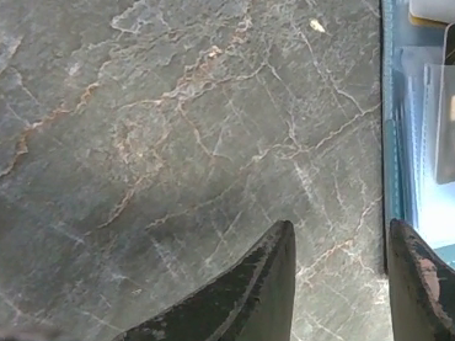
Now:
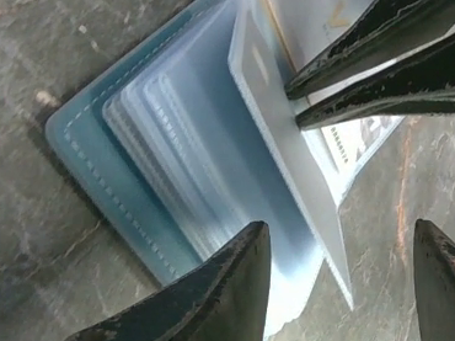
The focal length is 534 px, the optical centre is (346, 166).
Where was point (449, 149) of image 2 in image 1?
out of view
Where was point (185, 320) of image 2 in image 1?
on the gripper
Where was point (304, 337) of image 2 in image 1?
out of view
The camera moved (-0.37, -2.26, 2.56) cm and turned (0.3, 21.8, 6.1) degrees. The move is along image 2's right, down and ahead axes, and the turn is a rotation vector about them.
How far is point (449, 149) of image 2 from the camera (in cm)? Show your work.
Same point in image 1: out of view, so can't triangulate
Depth ≈ 35.6 cm
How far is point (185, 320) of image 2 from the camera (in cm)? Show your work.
Same point in image 1: it moves with the camera, so can't triangulate
Depth ≈ 8.1 cm
